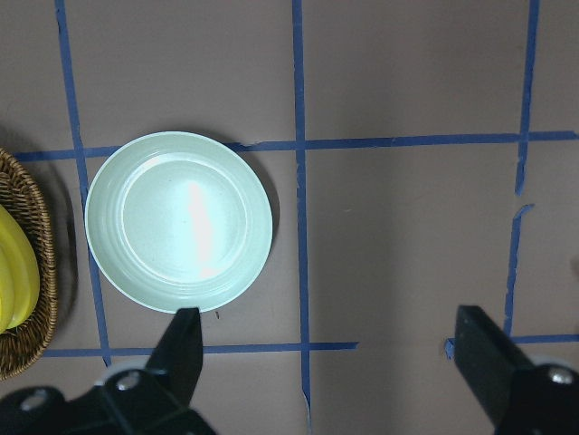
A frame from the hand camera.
[request] Next, the distance between the surface at [101, 376] and the surface at [28, 342]. Use m.
[reply] 0.092 m
[request] What's the spatial distance between the surface at [507, 373] and the surface at [550, 221] in m?
[reply] 0.429 m
[request] Can you tell how much farther the camera is from the surface at [541, 45] than from the surface at [76, 412] in m?
[reply] 0.333 m
